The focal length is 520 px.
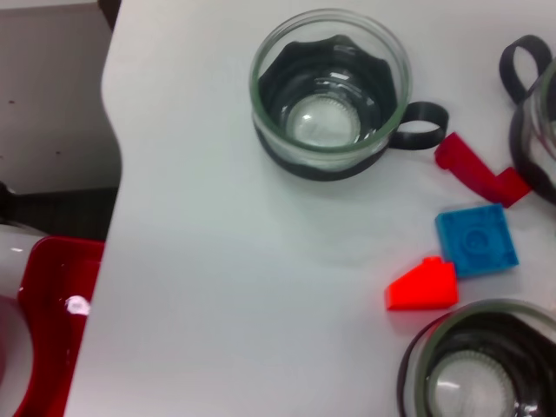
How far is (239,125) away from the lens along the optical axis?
296 millimetres

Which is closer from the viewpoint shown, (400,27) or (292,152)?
(292,152)

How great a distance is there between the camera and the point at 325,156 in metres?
0.244

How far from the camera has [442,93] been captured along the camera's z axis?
0.302 meters

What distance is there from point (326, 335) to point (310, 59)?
14.5cm

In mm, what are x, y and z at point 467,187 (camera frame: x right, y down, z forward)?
(99, -12, 283)

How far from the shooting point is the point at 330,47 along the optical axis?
0.280 metres

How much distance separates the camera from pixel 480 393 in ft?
0.823

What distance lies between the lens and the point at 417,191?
28.3cm

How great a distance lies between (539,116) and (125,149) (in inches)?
8.32

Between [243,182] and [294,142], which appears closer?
[294,142]

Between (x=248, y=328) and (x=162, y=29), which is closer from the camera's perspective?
(x=248, y=328)

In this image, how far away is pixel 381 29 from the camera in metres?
0.271

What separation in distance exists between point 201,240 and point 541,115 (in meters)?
0.175

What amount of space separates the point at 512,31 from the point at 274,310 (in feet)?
0.708

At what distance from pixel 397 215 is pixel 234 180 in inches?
3.51

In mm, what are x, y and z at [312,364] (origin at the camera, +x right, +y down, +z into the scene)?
(14, 75, 255)

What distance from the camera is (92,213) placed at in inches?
33.71

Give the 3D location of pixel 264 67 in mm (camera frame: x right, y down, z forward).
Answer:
(-10, -72, 268)

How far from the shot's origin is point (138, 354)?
0.845 feet

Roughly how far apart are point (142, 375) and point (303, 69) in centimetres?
17.7
